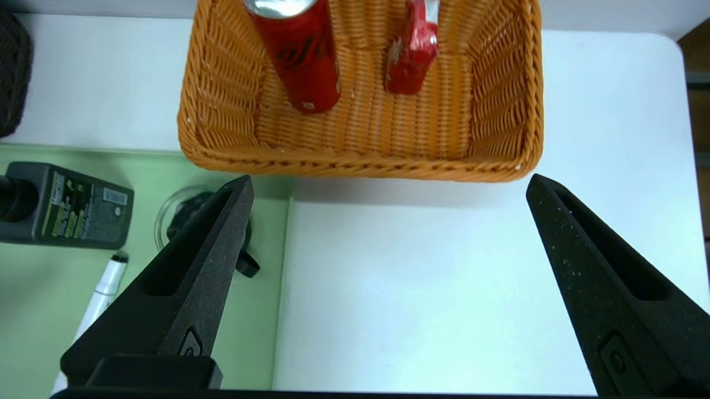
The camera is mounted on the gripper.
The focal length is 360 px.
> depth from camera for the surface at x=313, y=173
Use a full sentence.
The picture puts the surface at x=313, y=173 at a depth of 288 millimetres.
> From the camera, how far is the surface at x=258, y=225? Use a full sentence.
The surface at x=258, y=225 appears at a camera distance of 369 millimetres.
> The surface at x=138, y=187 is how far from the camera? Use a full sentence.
Looking through the camera, the surface at x=138, y=187 is about 379 millimetres away.
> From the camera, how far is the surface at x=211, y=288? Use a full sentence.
The picture puts the surface at x=211, y=288 at a depth of 90 millimetres.
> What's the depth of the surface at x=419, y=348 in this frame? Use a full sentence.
From where the picture was taken, the surface at x=419, y=348 is about 339 millimetres away.
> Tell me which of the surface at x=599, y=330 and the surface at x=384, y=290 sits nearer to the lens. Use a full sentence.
Looking at the surface at x=599, y=330 and the surface at x=384, y=290, the camera sits closer to the surface at x=599, y=330.
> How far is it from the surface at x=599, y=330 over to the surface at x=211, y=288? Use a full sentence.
The 3D distance between the surface at x=599, y=330 and the surface at x=211, y=288 comes to 95 millimetres.
